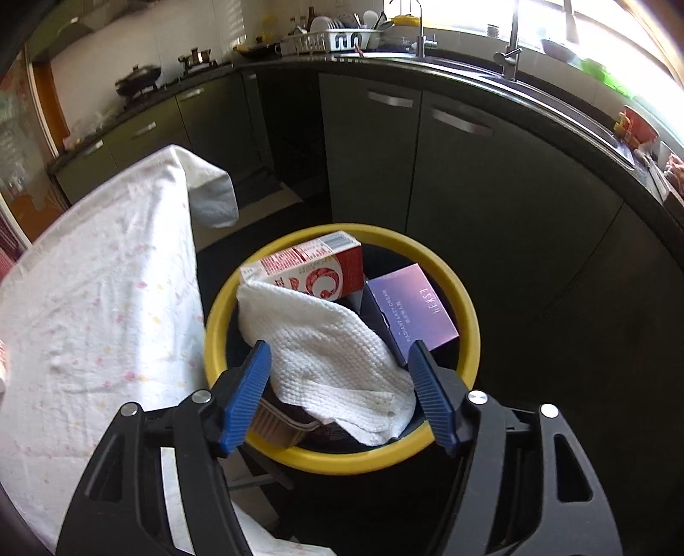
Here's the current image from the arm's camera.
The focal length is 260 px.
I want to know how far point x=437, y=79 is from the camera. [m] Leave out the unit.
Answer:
0.341
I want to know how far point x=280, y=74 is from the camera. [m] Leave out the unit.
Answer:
0.769
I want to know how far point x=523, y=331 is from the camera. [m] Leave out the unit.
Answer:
0.465
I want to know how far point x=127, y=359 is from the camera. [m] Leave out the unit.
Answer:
0.144
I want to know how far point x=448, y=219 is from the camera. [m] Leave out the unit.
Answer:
0.531
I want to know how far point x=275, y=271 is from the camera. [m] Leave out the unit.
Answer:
0.220
